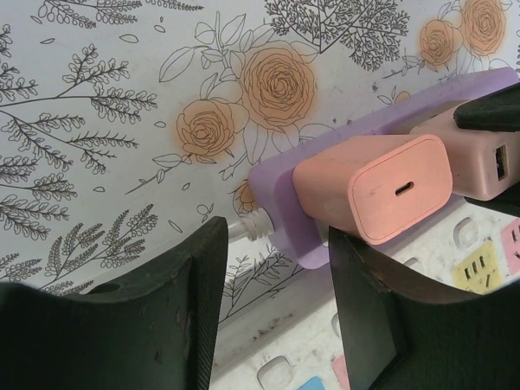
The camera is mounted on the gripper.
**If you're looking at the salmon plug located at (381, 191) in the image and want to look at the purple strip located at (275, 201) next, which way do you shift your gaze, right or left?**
left

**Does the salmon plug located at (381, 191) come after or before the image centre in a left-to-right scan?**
after

